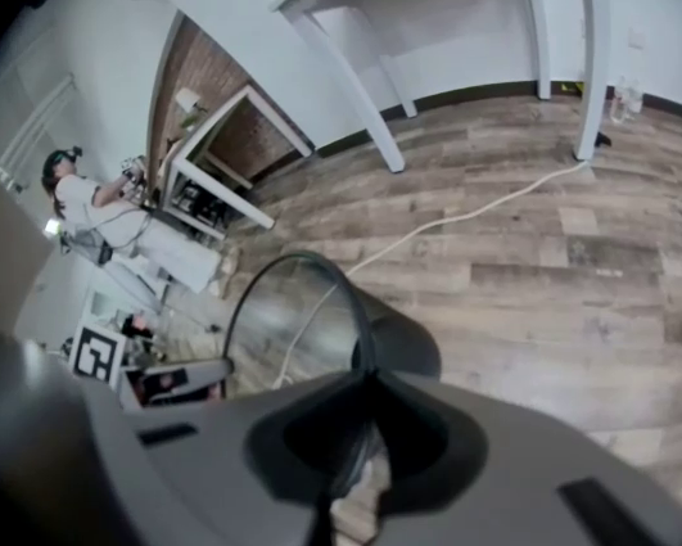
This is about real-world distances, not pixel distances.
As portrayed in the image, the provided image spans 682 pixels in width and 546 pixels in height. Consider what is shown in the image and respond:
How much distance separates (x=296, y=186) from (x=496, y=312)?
144.1 centimetres

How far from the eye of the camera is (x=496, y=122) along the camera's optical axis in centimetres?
56.3

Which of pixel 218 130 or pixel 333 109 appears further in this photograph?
pixel 218 130

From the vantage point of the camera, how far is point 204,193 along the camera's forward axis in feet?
6.905

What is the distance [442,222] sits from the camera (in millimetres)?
566

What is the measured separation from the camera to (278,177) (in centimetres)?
175.5

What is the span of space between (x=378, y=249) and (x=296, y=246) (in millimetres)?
516

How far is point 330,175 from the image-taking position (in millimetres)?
1132

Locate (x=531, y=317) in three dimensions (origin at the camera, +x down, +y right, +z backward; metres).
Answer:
(0.107, 0.448, -0.321)

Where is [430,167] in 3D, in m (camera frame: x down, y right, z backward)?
(-0.443, 0.360, -0.687)

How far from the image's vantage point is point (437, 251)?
542mm

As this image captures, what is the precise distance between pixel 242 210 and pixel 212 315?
0.911 meters

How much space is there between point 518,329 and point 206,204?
290.6cm

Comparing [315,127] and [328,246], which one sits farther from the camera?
[315,127]

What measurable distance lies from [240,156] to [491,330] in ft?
8.123

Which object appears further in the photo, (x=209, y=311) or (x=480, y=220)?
(x=209, y=311)

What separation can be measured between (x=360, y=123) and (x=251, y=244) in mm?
1133

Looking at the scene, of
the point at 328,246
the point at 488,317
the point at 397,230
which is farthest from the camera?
the point at 328,246

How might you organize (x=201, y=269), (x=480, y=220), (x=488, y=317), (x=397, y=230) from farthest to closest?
(x=201, y=269)
(x=397, y=230)
(x=480, y=220)
(x=488, y=317)

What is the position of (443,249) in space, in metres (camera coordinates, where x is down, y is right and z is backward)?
(-0.073, 0.310, -0.531)

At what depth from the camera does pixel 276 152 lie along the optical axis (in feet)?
5.405

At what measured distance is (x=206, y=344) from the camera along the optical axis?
1368mm

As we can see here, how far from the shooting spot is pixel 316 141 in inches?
46.86
